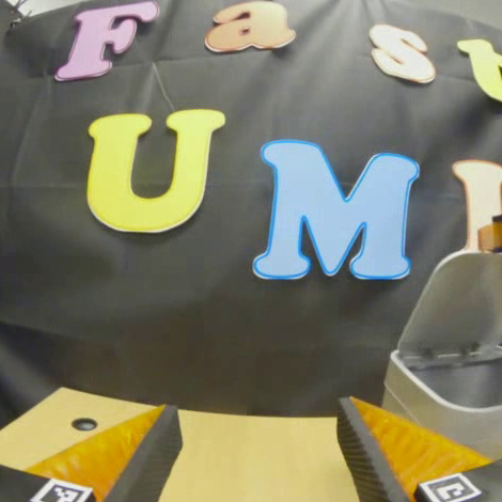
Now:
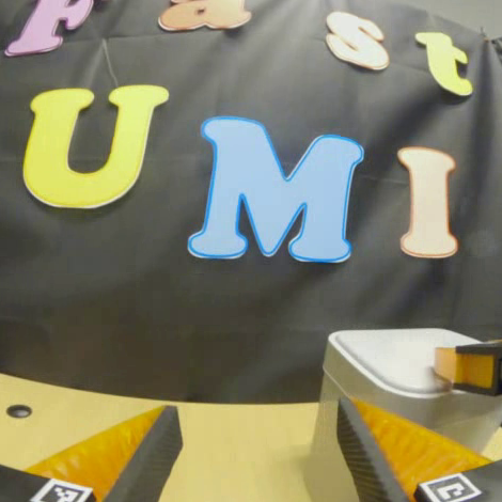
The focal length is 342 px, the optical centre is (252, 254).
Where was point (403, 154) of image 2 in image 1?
[457, 168]
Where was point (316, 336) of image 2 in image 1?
[379, 353]
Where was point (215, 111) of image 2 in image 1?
[272, 134]
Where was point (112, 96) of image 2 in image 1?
[170, 121]
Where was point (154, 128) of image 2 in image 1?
[214, 153]
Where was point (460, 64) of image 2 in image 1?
out of view
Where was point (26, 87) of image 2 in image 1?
[81, 112]
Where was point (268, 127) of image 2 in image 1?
[325, 148]
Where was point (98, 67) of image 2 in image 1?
[152, 92]
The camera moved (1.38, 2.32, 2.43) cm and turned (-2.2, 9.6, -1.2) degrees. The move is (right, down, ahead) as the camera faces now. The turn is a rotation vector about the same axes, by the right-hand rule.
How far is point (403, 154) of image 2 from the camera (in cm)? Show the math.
Same point in image 1: (457, 168)
Lens distortion: too large to triangulate
Depth by eye ≈ 82.0 cm
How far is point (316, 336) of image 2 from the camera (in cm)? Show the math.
Same point in image 1: (379, 353)
Lens distortion: too large to triangulate
Depth by eye ≈ 80.3 cm
